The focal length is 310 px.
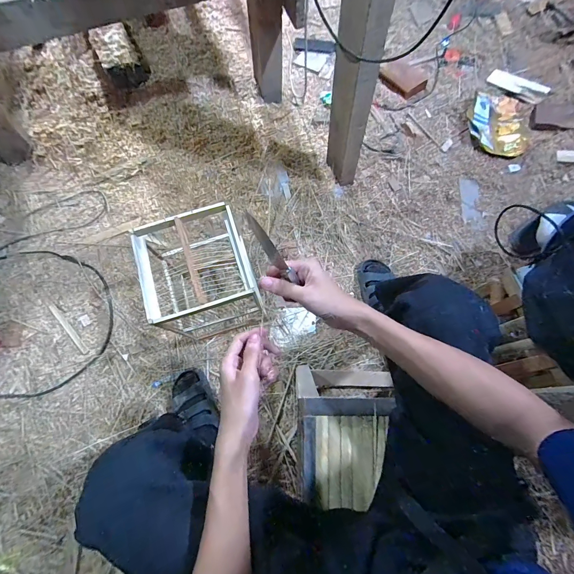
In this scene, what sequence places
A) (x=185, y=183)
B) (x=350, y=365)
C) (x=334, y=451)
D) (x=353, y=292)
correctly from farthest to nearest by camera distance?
(x=185, y=183)
(x=353, y=292)
(x=350, y=365)
(x=334, y=451)

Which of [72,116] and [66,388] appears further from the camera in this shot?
[72,116]

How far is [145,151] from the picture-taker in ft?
3.733

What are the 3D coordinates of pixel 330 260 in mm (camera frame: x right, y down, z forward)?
(141, -88, 1012)

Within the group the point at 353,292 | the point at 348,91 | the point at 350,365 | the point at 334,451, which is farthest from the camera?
the point at 353,292

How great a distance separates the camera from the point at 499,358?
2.699ft

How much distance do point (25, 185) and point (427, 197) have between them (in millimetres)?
1441

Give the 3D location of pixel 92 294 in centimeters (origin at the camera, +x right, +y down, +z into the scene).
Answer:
(-62.7, 2.5, 99.5)

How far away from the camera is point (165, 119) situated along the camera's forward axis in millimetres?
1136

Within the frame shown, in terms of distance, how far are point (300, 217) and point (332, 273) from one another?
8.55 inches

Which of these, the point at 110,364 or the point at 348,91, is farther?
the point at 110,364

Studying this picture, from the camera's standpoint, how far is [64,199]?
1092 millimetres

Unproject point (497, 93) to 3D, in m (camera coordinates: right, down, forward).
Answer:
(0.850, -0.781, 1.246)

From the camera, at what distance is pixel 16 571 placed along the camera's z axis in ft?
2.415

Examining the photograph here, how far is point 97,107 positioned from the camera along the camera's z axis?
1086mm

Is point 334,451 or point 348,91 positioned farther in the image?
point 348,91

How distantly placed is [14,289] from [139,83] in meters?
0.821

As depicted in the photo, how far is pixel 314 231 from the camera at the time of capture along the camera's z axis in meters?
1.028

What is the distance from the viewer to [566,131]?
1.129 m

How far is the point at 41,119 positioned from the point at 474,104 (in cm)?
162.4

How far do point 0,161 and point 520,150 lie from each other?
6.164 feet

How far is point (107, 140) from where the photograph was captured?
1.113 m

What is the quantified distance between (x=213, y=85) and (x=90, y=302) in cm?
89.9
